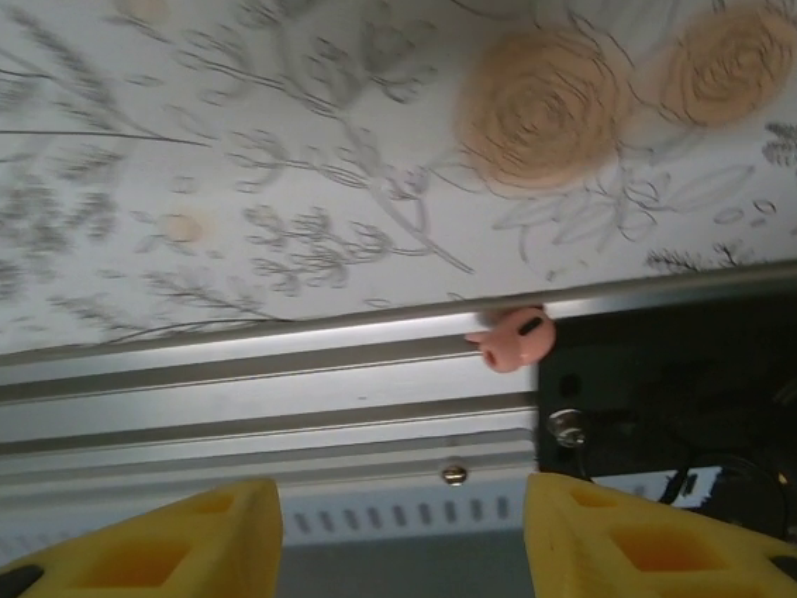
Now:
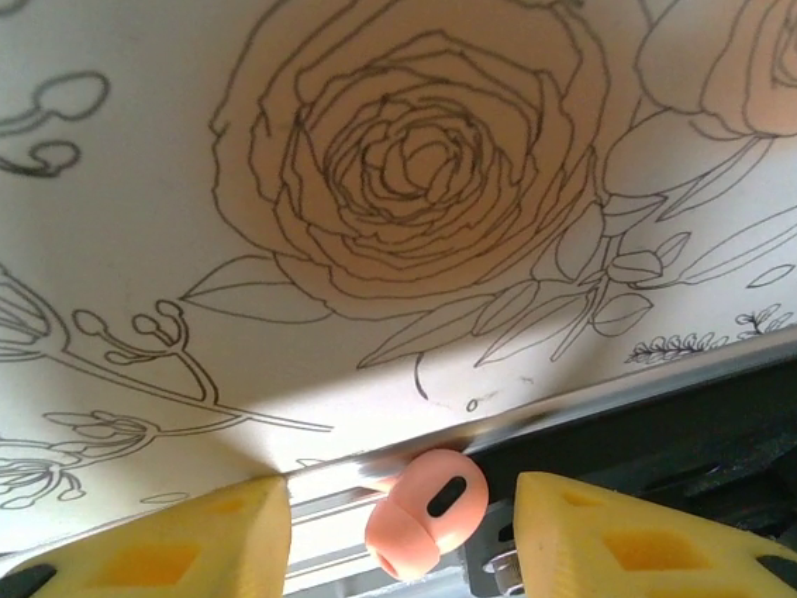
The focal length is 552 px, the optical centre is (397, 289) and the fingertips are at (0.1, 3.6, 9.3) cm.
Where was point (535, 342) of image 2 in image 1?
[587, 234]
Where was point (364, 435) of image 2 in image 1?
[487, 284]
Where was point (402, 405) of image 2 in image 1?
[511, 264]
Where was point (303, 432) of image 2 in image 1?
[457, 270]
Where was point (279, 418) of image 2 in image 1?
[449, 256]
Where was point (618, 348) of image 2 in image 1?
[638, 252]
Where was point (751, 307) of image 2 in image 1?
[721, 238]
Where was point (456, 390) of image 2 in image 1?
[542, 261]
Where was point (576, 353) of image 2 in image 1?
[612, 249]
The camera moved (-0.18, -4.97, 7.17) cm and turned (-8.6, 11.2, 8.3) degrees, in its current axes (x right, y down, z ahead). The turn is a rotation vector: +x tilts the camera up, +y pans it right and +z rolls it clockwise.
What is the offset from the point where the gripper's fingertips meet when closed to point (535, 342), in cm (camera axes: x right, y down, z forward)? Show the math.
Match in image 1: (587, 234)
Lens distortion: small
Corrected for the turn = (587, 234) rotated by (8.6, -11.2, -8.3) degrees = (461, 134)
Disparity in y = 134 - 342 = -208 px
Pixels from centre = 134 - 289 = -155 px
Depth = (focal length · move down - pixels from centre · move ahead) / disparity = (552 · (-4.97) - (-155) · 7.17) / (-208) = (-2743.44 - (-1111.35)) / (-208) = -1632.09 / (-208) = 7.8 cm
Right of the camera = (x - centre x) · depth / focal length = (535 - 397) · 7.8 / 552 = 1.9 cm
Down from the camera = (y - centre y) · depth / focal length = (342 - 289) · 7.8 / 552 = 0.7 cm
From the fingertips = (right, down, depth) - fingertips = (1.9, 0.7, 7.8) - (0.1, 3.6, 9.3) = (1.8, -2.9, -1.5) cm
Between the fingers? no
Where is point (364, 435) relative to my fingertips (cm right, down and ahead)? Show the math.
Match in image 1: (487, 284)
Lens distortion: small
Corrected for the turn = (487, 284) rotated by (8.6, -11.2, -8.3) degrees = (371, 196)
Disparity in y = 196 - 435 = -239 px
Pixels from centre = 196 - 289 = -93 px
Depth = (focal length · move down - pixels from centre · move ahead) / disparity = (552 · (-4.97) - (-93) · 7.17) / (-239) = (-2743.44 - (-666.81)) / (-239) = -2076.63 / (-239) = 8.7 cm
Right of the camera = (x - centre x) · depth / focal length = (364 - 397) · 8.7 / 552 = -0.5 cm
Down from the camera = (y - centre y) · depth / focal length = (435 - 289) · 8.7 / 552 = 2.3 cm
From the fingertips = (right, down, depth) - fingertips = (-0.5, 2.3, 8.7) - (0.1, 3.6, 9.3) = (-0.6, -1.3, -0.6) cm
Between the fingers? maybe
